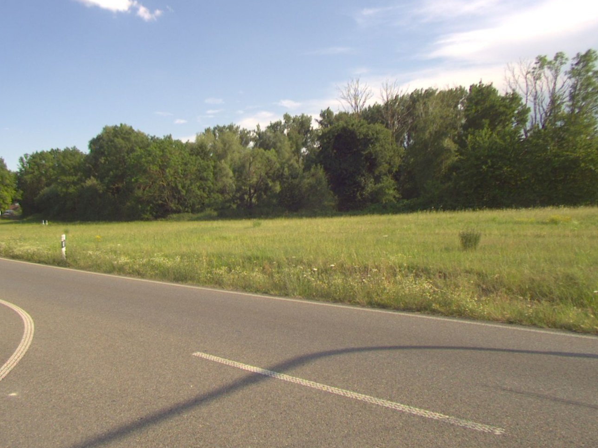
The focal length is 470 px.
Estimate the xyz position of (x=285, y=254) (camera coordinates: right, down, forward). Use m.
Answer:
(-0.37, 0.78, 12.54)

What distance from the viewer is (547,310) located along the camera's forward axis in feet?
24.0

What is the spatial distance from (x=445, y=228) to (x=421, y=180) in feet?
127

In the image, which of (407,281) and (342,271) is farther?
(342,271)

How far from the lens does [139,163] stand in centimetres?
6934

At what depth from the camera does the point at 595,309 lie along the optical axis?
759cm

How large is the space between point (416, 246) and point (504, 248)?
84.7 inches

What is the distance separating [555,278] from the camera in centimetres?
856

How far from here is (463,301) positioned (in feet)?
25.6

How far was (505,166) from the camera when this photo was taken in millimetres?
43519

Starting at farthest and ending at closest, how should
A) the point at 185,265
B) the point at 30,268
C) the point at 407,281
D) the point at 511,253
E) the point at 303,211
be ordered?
the point at 303,211 → the point at 30,268 → the point at 185,265 → the point at 511,253 → the point at 407,281

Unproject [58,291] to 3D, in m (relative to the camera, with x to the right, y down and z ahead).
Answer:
(-5.40, 1.47, 9.93)

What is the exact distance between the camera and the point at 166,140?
74229 millimetres

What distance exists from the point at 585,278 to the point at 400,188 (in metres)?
56.4

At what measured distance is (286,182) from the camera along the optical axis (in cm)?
5902

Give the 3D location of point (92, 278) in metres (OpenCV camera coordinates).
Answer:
(-5.76, 1.48, 12.46)

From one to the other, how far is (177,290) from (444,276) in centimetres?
569

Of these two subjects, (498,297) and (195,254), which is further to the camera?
(195,254)

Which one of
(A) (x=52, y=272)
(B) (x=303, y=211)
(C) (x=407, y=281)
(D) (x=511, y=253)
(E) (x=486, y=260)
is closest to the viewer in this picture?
(C) (x=407, y=281)

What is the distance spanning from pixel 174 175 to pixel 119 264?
58.8 m

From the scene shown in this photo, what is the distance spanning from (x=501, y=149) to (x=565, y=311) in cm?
3963

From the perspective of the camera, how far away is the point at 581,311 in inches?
289

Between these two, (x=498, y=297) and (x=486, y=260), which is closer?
(x=498, y=297)
